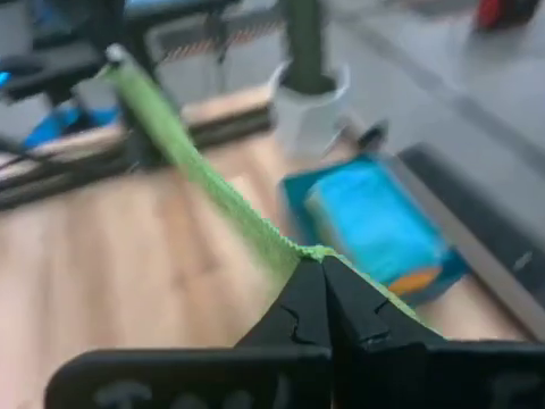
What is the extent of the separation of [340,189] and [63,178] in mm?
525

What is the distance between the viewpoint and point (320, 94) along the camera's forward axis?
649mm

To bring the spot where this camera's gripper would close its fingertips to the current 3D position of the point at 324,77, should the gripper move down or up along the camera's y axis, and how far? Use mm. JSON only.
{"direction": "up", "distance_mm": 237}

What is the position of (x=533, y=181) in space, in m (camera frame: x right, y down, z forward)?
(1.326, -0.118, 1.839)

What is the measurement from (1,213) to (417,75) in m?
2.59

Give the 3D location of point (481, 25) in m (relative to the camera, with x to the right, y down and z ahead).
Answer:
(1.699, -1.450, 2.943)

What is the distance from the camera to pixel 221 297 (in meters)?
0.54

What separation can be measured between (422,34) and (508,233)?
103.43 inches

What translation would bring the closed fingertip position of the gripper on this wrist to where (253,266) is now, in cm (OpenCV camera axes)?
(-4.2, 7.7, 46.4)

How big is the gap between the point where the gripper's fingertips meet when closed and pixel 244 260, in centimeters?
48.0

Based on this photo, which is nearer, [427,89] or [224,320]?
[224,320]

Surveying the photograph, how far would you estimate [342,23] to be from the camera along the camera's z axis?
3.20m

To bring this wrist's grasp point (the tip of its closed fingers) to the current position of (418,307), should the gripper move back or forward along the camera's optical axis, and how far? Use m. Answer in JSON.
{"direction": "forward", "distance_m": 0.399}

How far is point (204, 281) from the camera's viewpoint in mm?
561

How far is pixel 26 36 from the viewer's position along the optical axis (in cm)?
104.4

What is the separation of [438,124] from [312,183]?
188.3 cm

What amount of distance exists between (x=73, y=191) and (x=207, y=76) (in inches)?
79.69

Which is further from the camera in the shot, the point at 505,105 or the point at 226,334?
the point at 505,105

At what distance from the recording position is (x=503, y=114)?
2.23m

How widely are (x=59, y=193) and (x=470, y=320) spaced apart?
73.0 cm

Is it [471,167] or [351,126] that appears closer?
[351,126]

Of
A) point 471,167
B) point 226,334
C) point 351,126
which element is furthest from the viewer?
point 471,167

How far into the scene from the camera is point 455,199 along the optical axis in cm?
99.0

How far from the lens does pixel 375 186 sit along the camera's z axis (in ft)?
1.76

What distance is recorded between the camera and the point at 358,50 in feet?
9.36

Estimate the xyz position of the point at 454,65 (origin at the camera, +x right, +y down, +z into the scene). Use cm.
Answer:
(131.9, -100.6, 263.5)

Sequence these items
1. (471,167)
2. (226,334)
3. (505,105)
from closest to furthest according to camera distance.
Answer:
(226,334) → (471,167) → (505,105)
